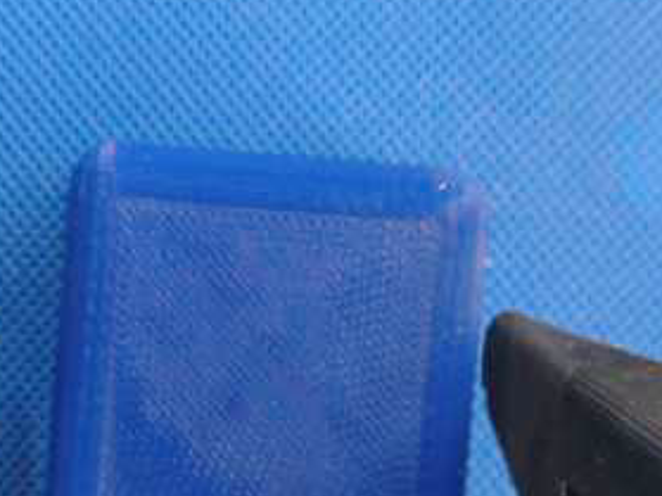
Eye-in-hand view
Q1. Along the camera's optical axis, how much farther is pixel (473,60) than pixel (328,340)?
A1. About 41 millimeters.

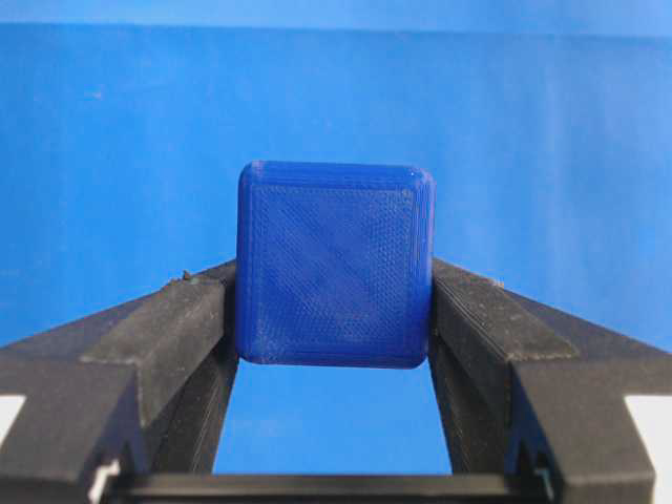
Q2. Along the camera's optical axis, how much farther is pixel (321,144) than pixel (333,341)?
A2. About 259 millimeters.

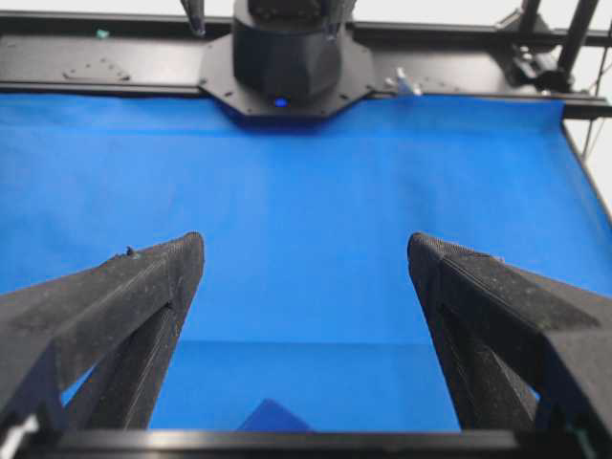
Q3. Along the camera's optical axis, how much farther is pixel (398,394) than pixel (448,260)?
A3. About 275 millimeters.

